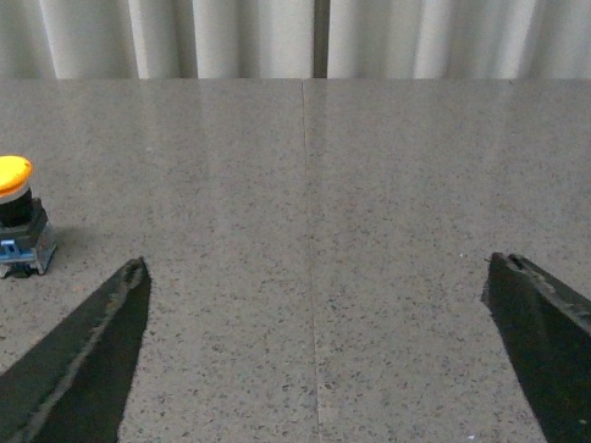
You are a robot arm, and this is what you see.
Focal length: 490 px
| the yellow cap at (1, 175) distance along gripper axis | 17.4 cm. |
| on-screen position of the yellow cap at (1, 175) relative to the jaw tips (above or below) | Above. |
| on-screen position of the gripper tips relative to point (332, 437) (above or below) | Above. |
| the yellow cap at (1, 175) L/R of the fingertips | Left. |
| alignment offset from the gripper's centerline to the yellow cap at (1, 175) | Left by 16.8 cm and down by 8.4 cm. |
